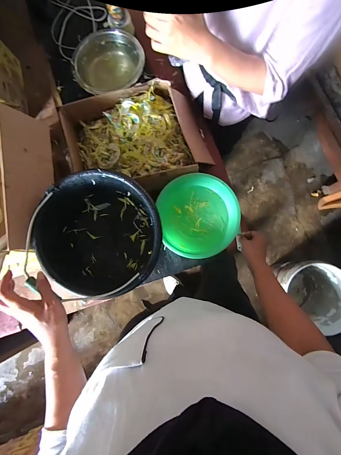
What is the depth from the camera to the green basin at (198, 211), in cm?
64.4
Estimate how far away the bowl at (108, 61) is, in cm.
71.4
